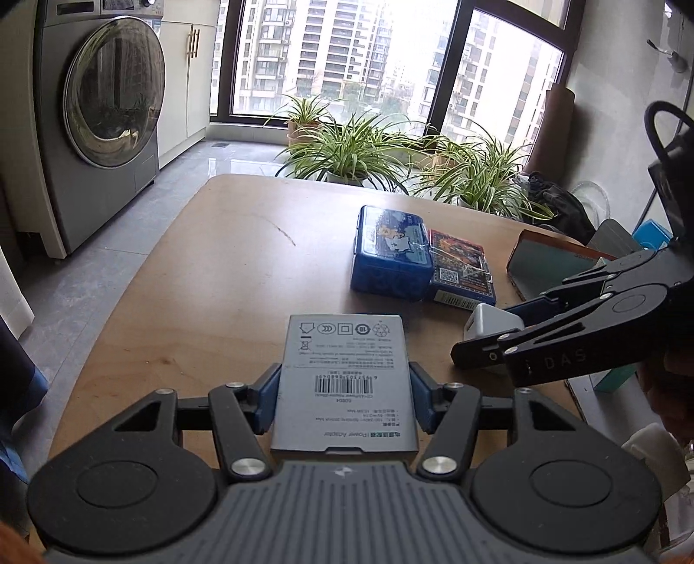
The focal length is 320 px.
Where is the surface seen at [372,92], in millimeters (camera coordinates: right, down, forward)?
(145, -1112, 1504)

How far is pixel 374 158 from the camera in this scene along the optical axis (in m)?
1.075

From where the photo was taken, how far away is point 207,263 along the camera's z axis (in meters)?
0.240

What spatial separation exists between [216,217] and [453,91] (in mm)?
1726

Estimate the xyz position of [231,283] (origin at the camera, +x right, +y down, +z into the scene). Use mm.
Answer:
(-84, -10, 228)

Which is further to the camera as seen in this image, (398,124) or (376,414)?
(398,124)

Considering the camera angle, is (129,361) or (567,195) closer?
(129,361)

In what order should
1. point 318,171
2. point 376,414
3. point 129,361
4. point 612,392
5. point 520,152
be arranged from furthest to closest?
point 520,152, point 318,171, point 612,392, point 129,361, point 376,414

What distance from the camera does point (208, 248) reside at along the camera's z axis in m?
0.256

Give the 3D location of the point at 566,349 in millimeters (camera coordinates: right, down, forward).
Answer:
(93, 22, 112)

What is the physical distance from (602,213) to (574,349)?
1.530 meters

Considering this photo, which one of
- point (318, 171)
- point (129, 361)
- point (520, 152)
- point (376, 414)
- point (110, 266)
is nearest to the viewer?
point (376, 414)

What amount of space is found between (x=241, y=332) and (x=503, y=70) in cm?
196.9

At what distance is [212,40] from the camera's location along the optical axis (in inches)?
45.63

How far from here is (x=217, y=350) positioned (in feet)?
0.597

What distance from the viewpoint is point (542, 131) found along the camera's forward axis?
1.286 metres

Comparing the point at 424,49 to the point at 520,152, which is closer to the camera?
the point at 424,49

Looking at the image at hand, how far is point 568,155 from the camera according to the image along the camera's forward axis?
4.338 feet

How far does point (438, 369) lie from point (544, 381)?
0.272 feet

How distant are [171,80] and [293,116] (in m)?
0.599

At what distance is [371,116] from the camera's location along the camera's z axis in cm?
159.7

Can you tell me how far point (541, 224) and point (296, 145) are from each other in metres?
1.011

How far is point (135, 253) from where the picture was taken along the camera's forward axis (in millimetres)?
769
